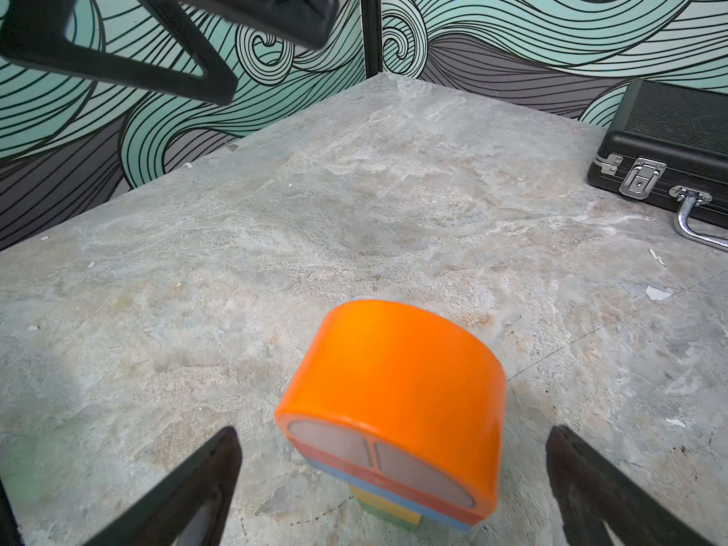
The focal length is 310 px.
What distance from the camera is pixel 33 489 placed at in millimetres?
205

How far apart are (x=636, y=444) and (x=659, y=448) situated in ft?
0.045

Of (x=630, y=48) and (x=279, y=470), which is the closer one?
(x=279, y=470)

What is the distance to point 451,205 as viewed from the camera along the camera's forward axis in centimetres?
35.4

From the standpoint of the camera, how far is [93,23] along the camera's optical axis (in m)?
0.377

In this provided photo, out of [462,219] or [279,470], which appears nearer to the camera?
[279,470]

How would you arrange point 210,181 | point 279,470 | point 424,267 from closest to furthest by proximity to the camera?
point 279,470
point 424,267
point 210,181

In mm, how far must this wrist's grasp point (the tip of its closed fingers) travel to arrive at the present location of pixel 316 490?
123

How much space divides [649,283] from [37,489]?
47.8cm

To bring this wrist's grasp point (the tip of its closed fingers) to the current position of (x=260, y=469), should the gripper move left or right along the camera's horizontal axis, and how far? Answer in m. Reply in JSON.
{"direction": "left", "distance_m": 0.072}

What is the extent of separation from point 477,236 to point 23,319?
42.0cm

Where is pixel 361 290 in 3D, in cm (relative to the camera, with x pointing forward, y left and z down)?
(28.4, 0.0, 1.4)

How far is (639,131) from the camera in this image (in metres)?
0.312

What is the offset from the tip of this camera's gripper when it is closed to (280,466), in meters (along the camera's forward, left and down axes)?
(0.103, 0.060, 0.063)

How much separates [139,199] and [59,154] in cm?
10.7

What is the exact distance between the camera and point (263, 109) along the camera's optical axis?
56.3 centimetres

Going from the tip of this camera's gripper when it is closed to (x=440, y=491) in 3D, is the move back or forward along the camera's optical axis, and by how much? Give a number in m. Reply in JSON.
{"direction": "back", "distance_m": 0.019}

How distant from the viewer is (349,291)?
0.284m

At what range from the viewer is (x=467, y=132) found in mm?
467

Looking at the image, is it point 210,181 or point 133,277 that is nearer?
point 133,277

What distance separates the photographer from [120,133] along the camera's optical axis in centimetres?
43.7

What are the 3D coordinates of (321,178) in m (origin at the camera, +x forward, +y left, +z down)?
(0.409, 0.054, -0.117)

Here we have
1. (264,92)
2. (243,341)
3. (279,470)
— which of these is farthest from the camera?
(264,92)

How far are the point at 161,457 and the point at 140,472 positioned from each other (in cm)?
1.2

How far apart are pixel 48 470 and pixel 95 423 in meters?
0.029

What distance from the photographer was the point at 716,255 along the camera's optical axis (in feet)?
0.904

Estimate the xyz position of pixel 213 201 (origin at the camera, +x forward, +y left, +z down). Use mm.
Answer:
(388, 180, -81)
